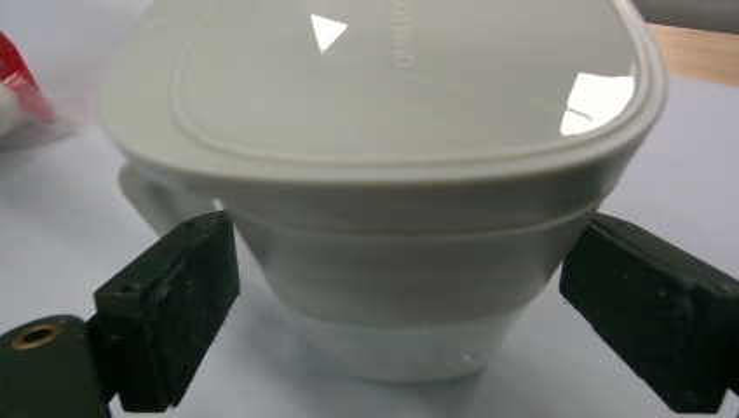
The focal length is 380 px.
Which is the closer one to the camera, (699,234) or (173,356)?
(173,356)

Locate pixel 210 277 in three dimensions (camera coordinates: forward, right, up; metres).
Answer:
(0.081, -0.034, -0.015)

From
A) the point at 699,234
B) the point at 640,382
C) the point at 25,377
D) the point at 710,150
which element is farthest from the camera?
the point at 710,150

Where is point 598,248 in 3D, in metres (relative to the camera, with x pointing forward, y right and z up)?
(0.082, 0.050, -0.009)

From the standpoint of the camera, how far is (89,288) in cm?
17.1

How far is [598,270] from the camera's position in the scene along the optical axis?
8.2 centimetres

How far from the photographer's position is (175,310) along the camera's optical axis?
0.227 ft

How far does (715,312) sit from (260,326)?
0.457 feet

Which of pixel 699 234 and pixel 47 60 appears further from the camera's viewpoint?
pixel 47 60

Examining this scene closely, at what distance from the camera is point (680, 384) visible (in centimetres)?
6.6

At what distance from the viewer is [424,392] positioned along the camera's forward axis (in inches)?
5.24

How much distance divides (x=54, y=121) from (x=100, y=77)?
0.047 metres

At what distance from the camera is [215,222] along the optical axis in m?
0.085

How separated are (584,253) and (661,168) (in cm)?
13.5

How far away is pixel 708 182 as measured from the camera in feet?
0.568

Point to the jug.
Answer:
[384, 173]

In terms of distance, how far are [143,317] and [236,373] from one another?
0.094 metres

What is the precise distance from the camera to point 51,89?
269mm
